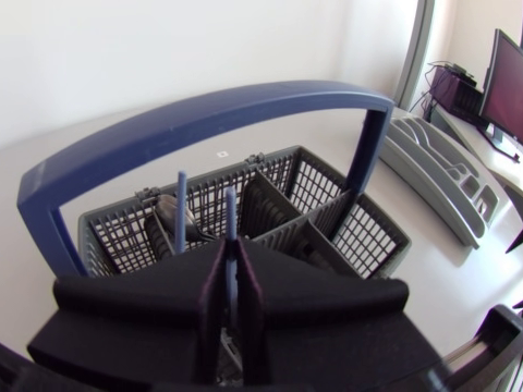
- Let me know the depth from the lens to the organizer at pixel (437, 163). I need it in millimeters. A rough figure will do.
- About 421 mm
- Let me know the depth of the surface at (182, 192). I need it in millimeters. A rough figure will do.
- About 108 mm
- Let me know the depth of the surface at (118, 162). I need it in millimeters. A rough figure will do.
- About 61 mm
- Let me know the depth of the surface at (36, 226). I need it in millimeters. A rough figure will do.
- About 53 mm
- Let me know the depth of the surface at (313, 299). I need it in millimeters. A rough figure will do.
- About 42 mm
